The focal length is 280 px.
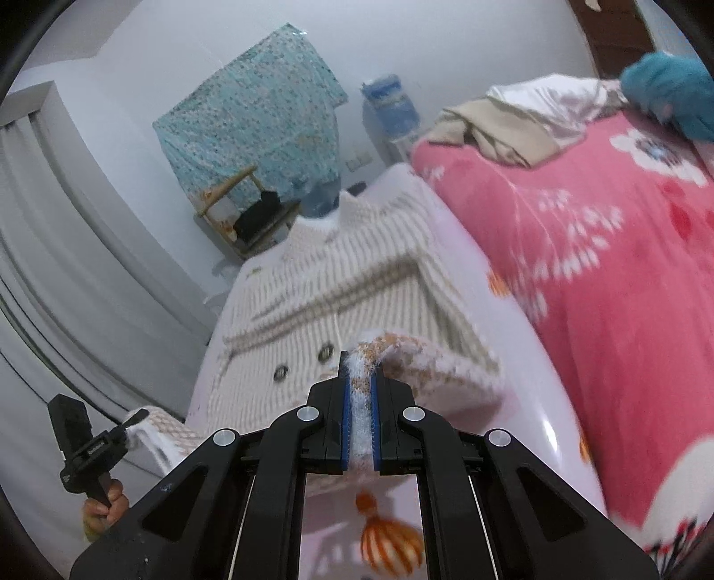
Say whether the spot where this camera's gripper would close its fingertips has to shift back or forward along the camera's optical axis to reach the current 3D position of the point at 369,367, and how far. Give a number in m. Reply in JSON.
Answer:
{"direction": "back", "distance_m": 0.022}

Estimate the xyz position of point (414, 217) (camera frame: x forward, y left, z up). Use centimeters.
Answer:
(35.9, -6.9, 10.2)

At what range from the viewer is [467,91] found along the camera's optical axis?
1.231m

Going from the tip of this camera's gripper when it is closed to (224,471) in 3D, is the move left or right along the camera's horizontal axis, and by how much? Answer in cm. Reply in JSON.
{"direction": "left", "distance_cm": 3.5}

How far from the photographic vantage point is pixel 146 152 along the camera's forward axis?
3.939 feet

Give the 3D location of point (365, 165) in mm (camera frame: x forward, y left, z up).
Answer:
(1614, -15, 807)

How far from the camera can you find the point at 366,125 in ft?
4.750

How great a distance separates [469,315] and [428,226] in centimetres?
15.4

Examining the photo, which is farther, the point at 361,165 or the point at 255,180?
the point at 361,165

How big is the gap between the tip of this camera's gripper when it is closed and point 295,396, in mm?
202

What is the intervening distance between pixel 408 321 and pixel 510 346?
0.382 ft

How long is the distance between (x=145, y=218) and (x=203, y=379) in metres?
1.334

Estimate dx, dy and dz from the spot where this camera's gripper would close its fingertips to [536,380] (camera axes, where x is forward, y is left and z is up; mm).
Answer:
(48, -135, -33)

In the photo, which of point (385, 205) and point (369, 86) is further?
point (369, 86)

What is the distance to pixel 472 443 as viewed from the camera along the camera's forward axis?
0.219ft

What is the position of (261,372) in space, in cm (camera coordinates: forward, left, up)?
(36.4, 14.7, -11.5)

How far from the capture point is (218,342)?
0.516 m

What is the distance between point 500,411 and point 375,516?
13.1cm

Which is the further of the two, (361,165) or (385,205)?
(361,165)

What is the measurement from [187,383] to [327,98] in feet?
6.007

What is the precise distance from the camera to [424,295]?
0.303 meters

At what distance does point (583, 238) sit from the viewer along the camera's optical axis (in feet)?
0.662

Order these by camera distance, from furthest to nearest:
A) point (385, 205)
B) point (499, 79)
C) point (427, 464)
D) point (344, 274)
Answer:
point (499, 79) → point (385, 205) → point (344, 274) → point (427, 464)

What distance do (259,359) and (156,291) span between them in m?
1.335

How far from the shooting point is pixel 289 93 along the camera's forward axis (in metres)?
1.279

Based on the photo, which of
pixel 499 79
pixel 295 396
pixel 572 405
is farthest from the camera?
pixel 499 79

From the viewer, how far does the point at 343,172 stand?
163.9 centimetres
